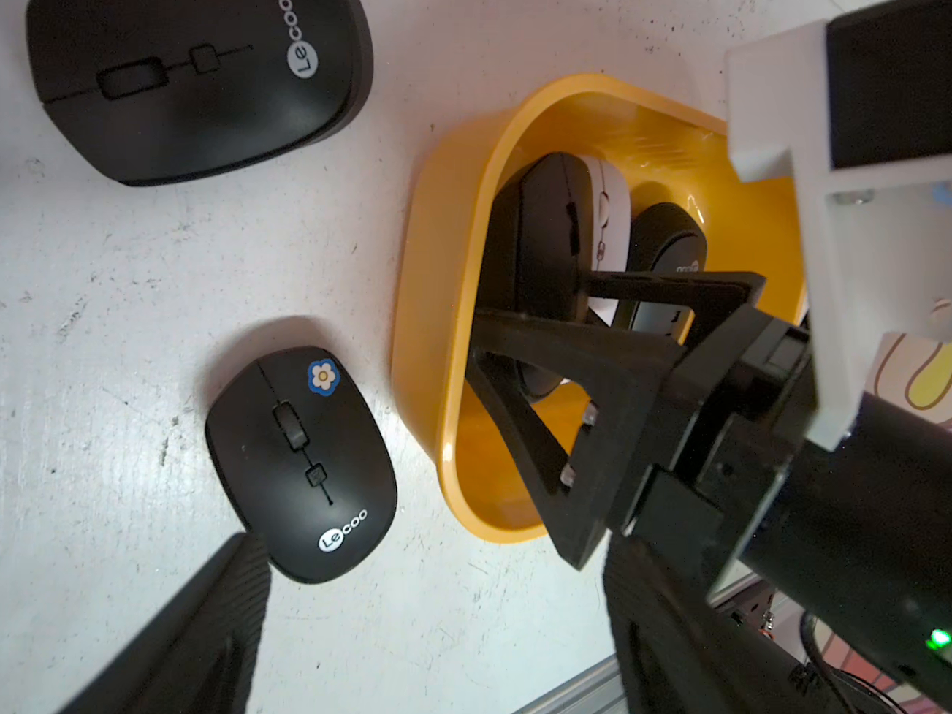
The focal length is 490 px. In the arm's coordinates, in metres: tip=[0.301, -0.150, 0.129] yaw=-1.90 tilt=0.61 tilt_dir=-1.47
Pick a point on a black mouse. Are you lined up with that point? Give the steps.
Black mouse: at (199, 44)
Going straight down, the gripper lands at: (284, 381)
Error right in the picture ~ -0.019 m
Error up in the picture ~ 0.101 m
Picture right, in the arm's axes = (cos(yaw), sin(yaw)) = (cos(-1.90), sin(-1.90)) = (-0.323, -0.946)
Picture up, in the arm's axes = (-sin(yaw), cos(yaw)) = (0.946, -0.323)
Move = error right * picture right + error up * picture up = -0.019 * (-0.323, -0.946) + 0.101 * (0.946, -0.323) = (0.102, -0.015) m
Target = tip + move = (0.301, -0.150) + (0.102, -0.015) = (0.403, -0.165) m
Length of the move = sqrt(0.102**2 + (-0.015)**2) = 0.103 m
Lined up (within 0.02 m)? 0.103 >= 0.02, so no
